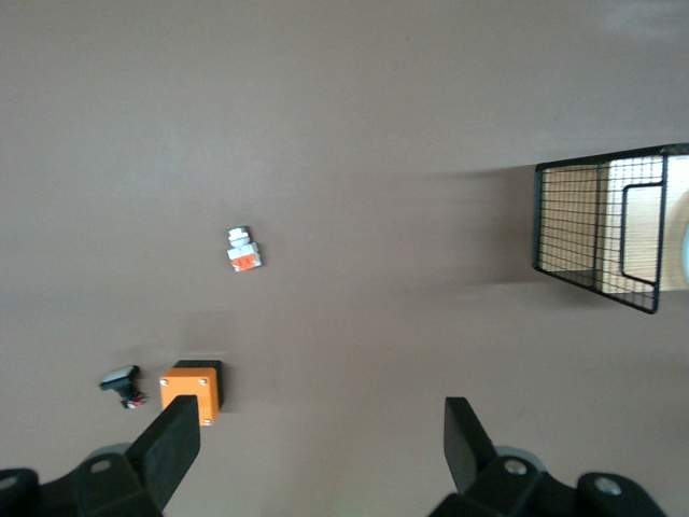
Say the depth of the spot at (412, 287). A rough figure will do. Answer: 64 cm
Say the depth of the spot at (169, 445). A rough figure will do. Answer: 13 cm
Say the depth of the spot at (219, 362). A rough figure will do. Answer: 66 cm
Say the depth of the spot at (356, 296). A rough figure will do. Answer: 64 cm
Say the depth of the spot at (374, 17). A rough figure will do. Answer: 58 cm
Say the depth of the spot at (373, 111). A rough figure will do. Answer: 60 cm
